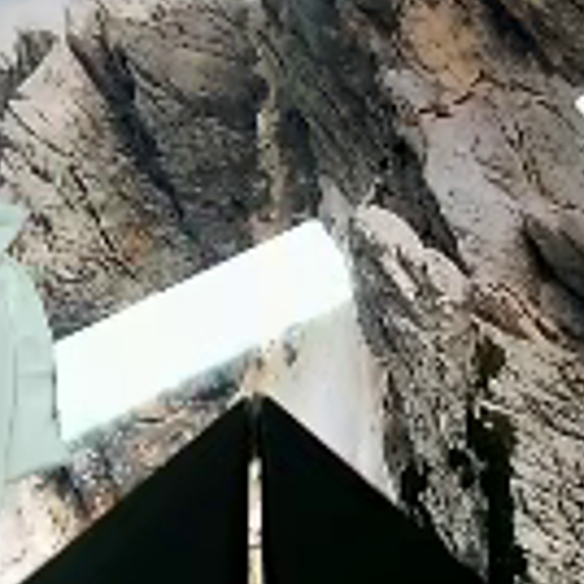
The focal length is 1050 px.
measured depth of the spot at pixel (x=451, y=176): 71 cm
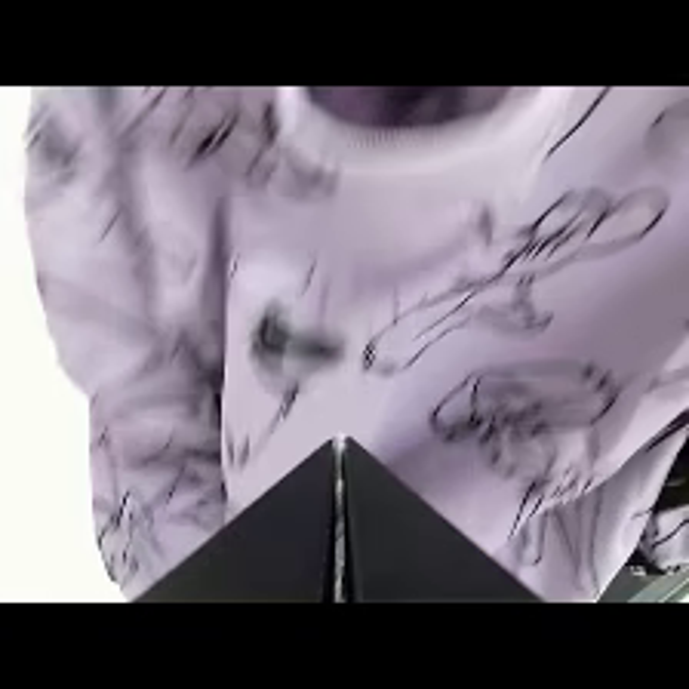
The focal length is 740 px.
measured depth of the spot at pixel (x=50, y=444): 56 cm
